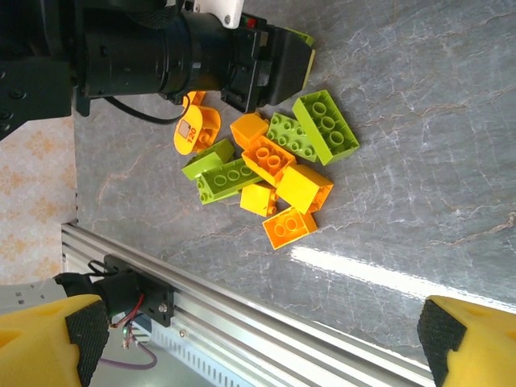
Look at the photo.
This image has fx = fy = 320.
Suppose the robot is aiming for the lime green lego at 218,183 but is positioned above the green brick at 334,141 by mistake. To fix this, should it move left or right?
left

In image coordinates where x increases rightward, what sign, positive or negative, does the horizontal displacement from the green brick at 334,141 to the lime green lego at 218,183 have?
negative

